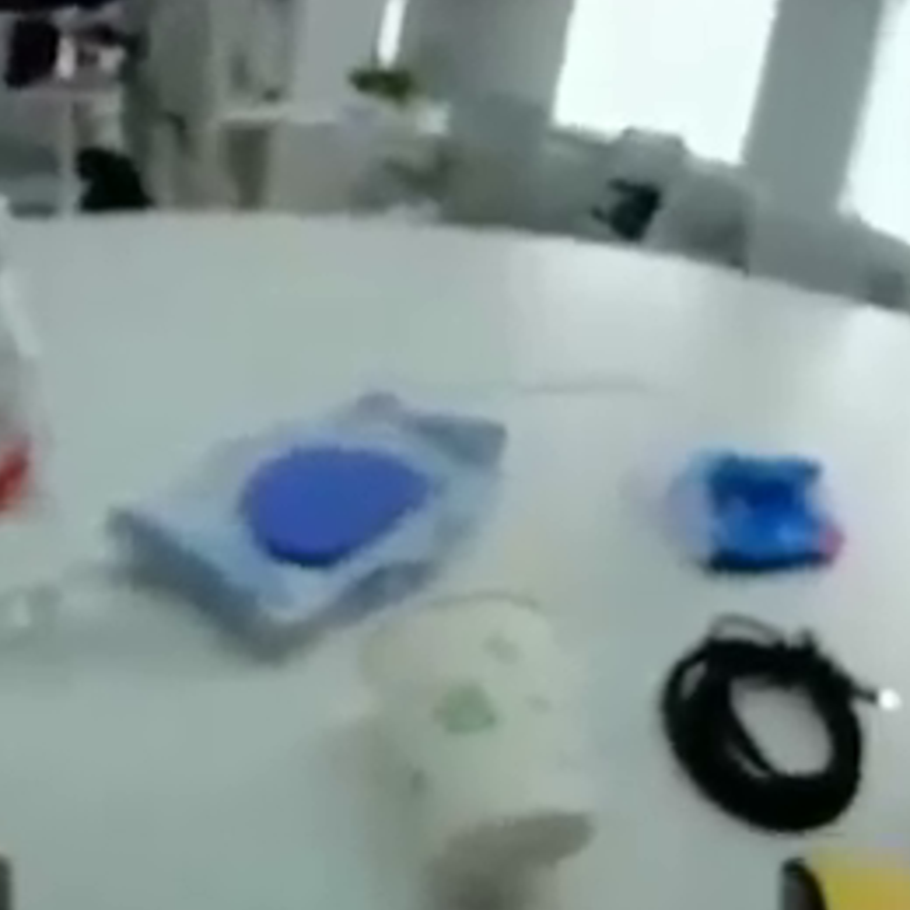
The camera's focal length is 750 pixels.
The physical length of the paper cup located at 470,677 comes to roughly 0.093 m.
Seen from the camera, the paper cup located at 470,677 lies at a depth of 0.229 m.
